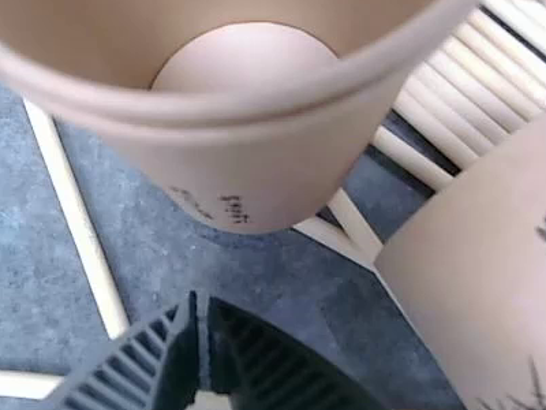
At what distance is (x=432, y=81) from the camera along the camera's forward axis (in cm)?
16.7

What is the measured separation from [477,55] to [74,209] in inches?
4.56

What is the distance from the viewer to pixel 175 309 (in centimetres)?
12.4

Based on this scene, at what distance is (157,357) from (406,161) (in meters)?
0.086

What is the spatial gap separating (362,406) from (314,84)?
5.3 centimetres

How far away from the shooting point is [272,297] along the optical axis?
0.159m

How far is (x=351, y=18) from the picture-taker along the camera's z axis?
0.455 ft

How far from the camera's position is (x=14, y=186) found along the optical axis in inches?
6.75

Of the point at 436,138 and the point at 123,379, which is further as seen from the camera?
the point at 436,138

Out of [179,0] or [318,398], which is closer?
[318,398]

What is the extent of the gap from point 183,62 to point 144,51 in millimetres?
14

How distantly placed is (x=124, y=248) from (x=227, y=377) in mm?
62

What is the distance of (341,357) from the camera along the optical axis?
0.520 feet

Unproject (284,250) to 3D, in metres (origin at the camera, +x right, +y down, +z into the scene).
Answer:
(0.003, 0.012, 0.162)

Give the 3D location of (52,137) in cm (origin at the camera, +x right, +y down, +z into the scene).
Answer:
(-6.0, -1.8, 16.7)

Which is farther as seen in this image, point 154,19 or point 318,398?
point 154,19

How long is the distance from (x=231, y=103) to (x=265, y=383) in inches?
2.07

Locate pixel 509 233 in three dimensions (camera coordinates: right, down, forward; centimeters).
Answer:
(3.8, 0.5, 10.3)

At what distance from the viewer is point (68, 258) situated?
0.168m

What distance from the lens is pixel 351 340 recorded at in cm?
15.9

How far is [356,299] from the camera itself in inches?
6.34
